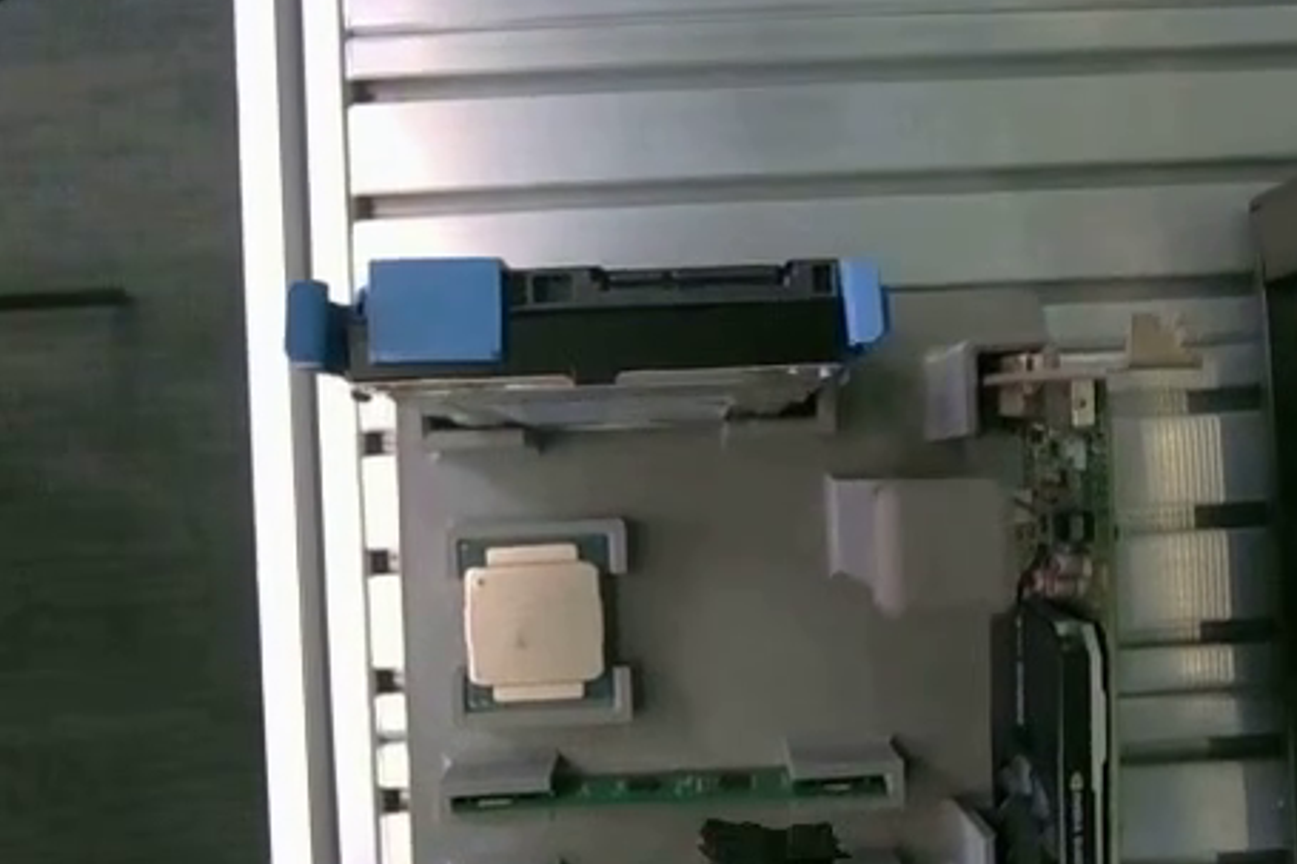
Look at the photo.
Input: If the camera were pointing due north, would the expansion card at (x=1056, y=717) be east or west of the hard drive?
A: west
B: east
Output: B
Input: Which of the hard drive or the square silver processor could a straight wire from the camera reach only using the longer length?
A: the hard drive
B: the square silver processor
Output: B
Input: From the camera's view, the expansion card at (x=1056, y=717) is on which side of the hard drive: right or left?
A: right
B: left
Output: A
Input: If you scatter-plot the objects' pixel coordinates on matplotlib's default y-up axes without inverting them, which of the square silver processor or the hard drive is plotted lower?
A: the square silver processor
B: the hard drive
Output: B
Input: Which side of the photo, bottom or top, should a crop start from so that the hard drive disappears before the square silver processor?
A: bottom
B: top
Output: B
